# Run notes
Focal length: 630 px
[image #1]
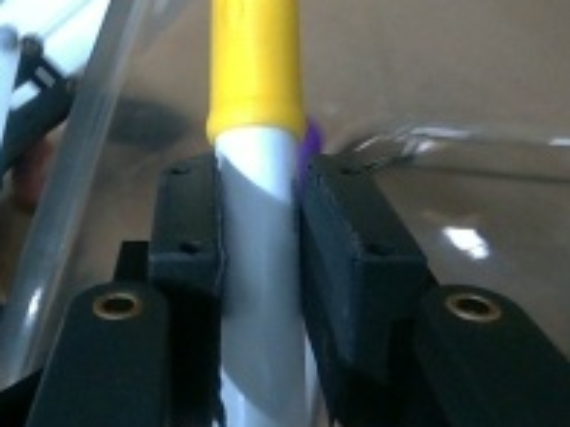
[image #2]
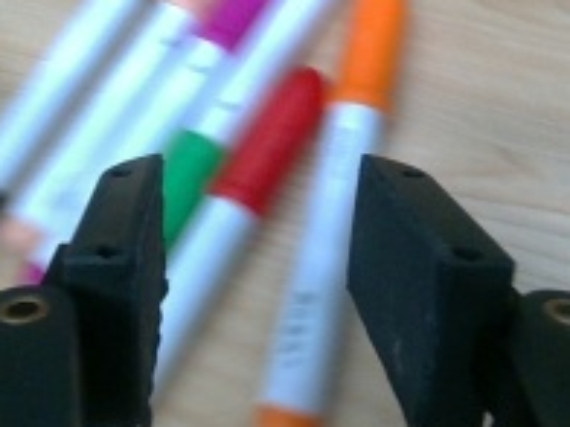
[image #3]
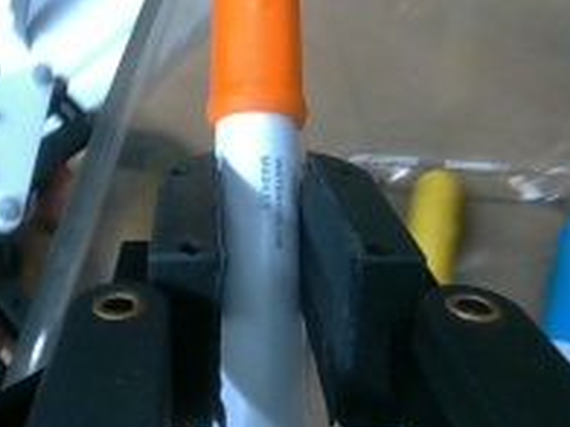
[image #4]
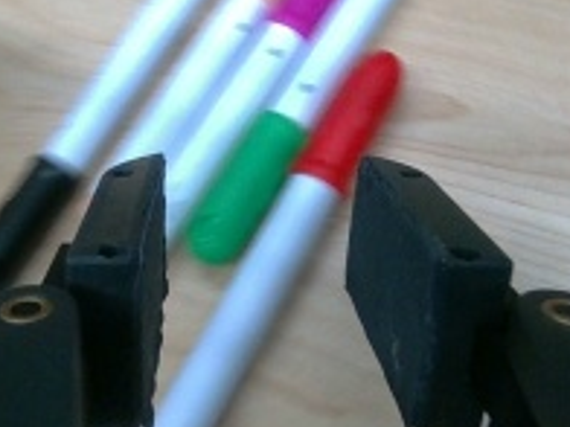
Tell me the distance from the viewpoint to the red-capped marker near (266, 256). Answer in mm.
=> 169 mm.
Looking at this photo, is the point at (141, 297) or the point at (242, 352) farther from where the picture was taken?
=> The point at (242, 352).
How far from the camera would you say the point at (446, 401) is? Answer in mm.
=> 83 mm.
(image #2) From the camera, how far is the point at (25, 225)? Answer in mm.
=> 171 mm.
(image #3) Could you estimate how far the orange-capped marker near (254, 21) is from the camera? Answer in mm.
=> 115 mm.
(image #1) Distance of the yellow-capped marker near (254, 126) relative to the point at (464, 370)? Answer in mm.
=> 48 mm.
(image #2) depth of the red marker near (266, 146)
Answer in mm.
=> 171 mm.
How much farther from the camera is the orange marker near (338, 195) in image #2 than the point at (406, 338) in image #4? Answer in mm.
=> 76 mm.
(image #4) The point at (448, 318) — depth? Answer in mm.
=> 79 mm.
